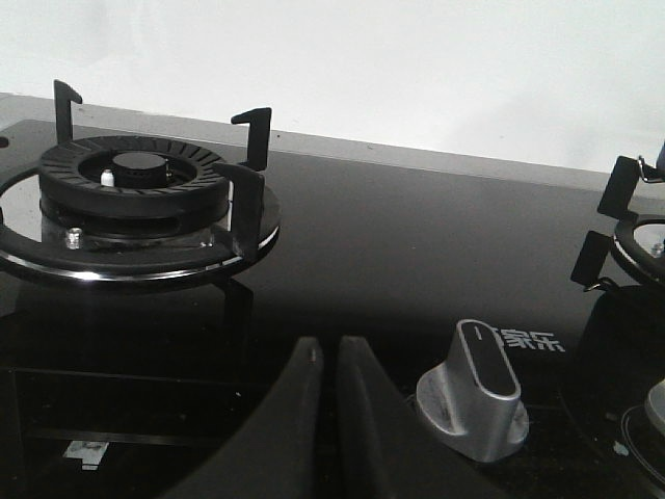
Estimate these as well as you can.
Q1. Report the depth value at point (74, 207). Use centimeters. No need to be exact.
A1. 27 cm

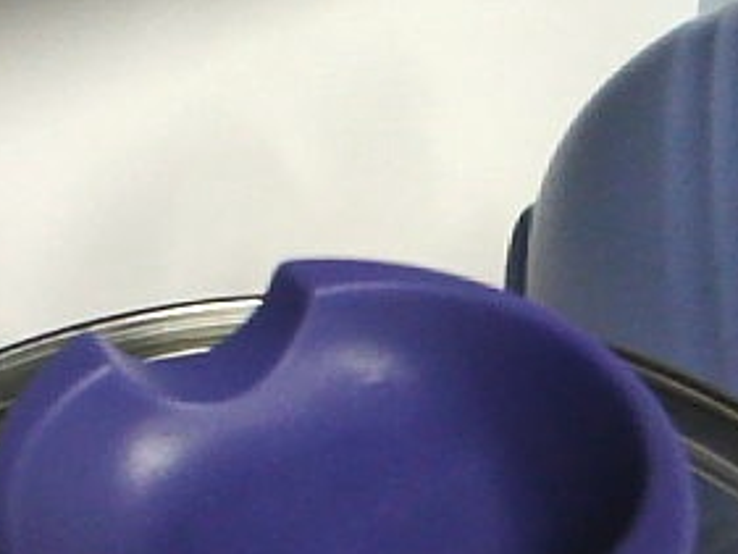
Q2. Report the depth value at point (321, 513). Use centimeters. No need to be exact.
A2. 12 cm

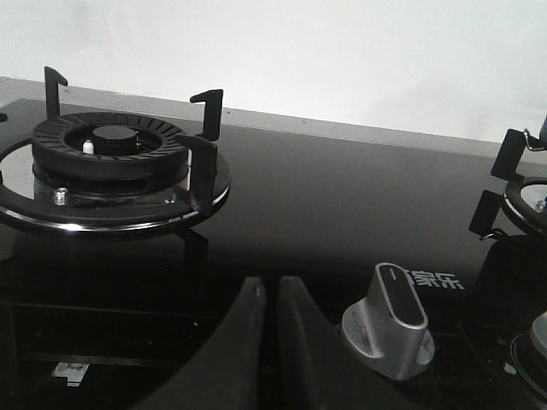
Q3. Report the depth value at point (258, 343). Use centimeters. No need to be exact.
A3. 8 cm

